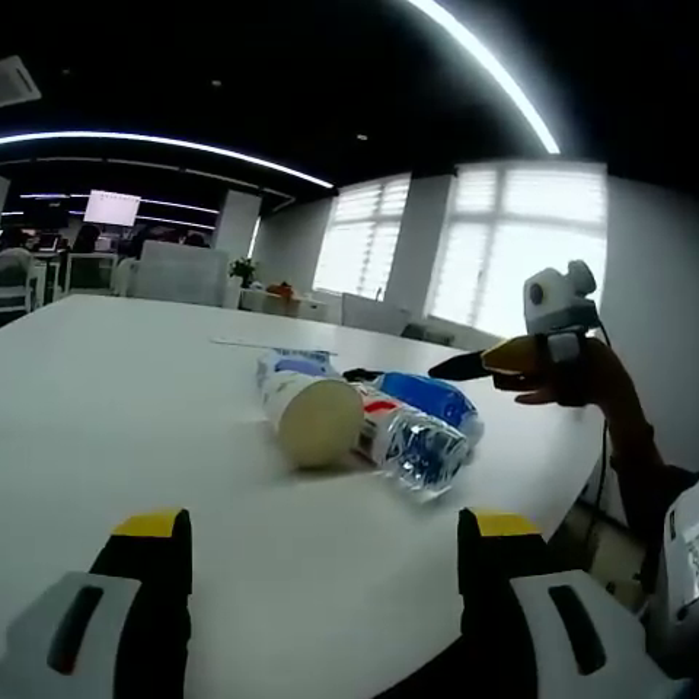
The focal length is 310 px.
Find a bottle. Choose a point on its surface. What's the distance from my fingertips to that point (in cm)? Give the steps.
Where the fingertips would meet: at (327, 488), depth ≈ 12.4 cm
Bottle: at (407, 443), depth ≈ 24.2 cm
Forward = object depth − fingertip depth = 24.2 − 12.4 = 11.8 cm
Right of the fingertips ≈ 6.2 cm
Down from the fingertips ≈ 1.0 cm
Distance = √(forward² + right² + down²) = √(11.8² + 6.2² + 1.0²) = 13.4 cm
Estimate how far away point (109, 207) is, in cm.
232.4
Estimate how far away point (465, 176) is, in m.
2.58
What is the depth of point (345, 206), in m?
4.26
